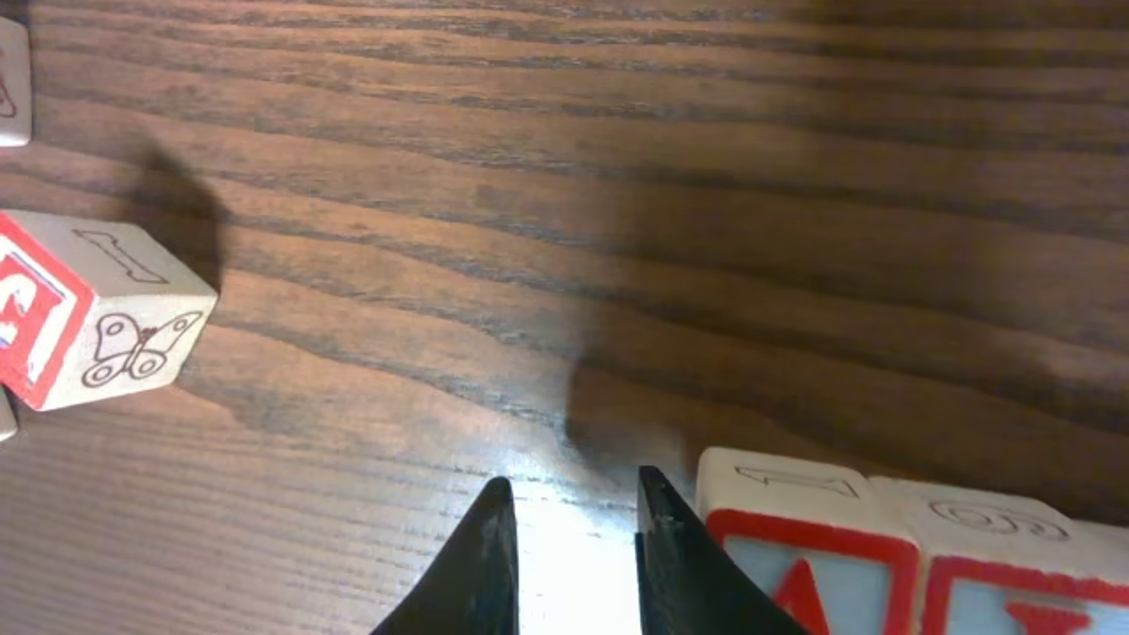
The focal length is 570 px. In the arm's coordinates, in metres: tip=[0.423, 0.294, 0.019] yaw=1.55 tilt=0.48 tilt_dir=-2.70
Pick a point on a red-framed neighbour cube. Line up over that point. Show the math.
Red-framed neighbour cube: pixel (1022, 574)
Going straight down, the gripper lands at: (585, 482)
Error right in the picture ≈ 0.064 m
Error up in the picture ≈ 0.001 m
Picture right, in the arm's axes = (cos(yaw), sin(yaw)) = (cos(1.55), sin(1.55)) = (0.021, 1.000)
Picture up, in the arm's axes = (-sin(yaw), cos(yaw)) = (-1.000, 0.021)
Move = error right * picture right + error up * picture up = 0.064 * (0.021, 1.000) + 0.001 * (-1.000, 0.021) = (0.000, 0.064) m
Target = tip + move = (0.423, 0.294) + (0.000, 0.064) = (0.423, 0.358) m
Length of the move = sqrt(0.000^2 + 0.064^2) = 0.064 m
Lined up to begin with (within 0.02 m)? 0.064 >= 0.02, so no
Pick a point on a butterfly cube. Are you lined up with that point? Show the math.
Butterfly cube: pixel (97, 318)
Going straight down, the gripper lands at: (585, 482)
Error right in the picture ≈ -0.090 m
Error up in the picture ≈ 0.034 m
Picture right, in the arm's axes = (cos(yaw), sin(yaw)) = (cos(1.55), sin(1.55)) = (0.021, 1.000)
Picture up, in the arm's axes = (-sin(yaw), cos(yaw)) = (-1.000, 0.021)
Move = error right * picture right + error up * picture up = -0.090 * (0.021, 1.000) + 0.034 * (-1.000, 0.021) = (-0.036, -0.089) m
Target = tip + move = (0.423, 0.294) + (-0.036, -0.089) = (0.387, 0.205) m
Length of the move = sqrt((-0.036)^2 + (-0.089)^2) = 0.096 m
Lined up (within 0.02 m)? 0.096 >= 0.02, so no
